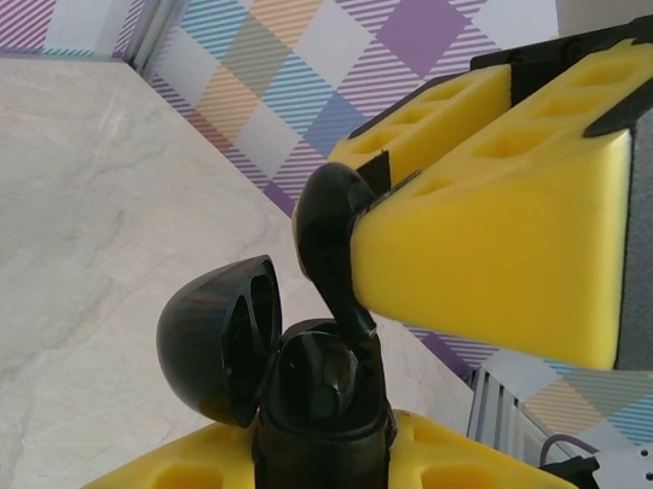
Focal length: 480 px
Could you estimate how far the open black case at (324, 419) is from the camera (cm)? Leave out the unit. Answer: 7.0
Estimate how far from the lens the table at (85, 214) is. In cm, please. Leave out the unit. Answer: 45.5
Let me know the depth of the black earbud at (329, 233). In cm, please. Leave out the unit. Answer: 7.6
